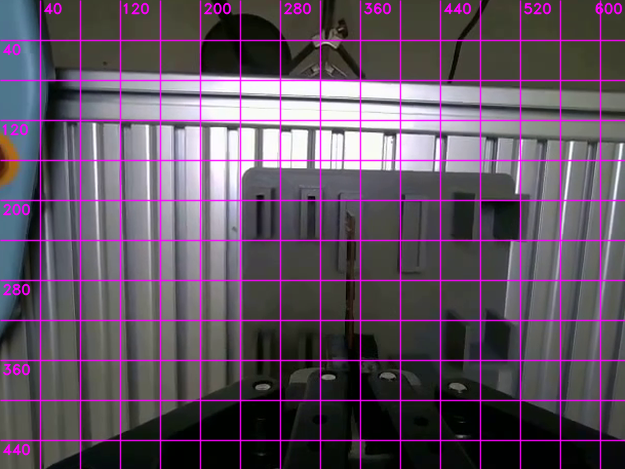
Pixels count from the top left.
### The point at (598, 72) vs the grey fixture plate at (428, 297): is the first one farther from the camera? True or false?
true

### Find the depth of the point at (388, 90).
Close to 30.1 cm.

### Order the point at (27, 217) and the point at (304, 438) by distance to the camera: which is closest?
Going with the point at (304, 438).

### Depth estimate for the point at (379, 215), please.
The camera is 30.4 cm from the point at (379, 215).

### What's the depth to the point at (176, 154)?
Roughly 30.6 cm from the viewpoint.

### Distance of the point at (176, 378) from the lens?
Close to 32.4 cm.

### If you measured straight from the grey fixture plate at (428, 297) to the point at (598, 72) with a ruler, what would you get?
I'd say 121.6 cm.

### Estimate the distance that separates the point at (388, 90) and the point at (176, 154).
~16.6 cm

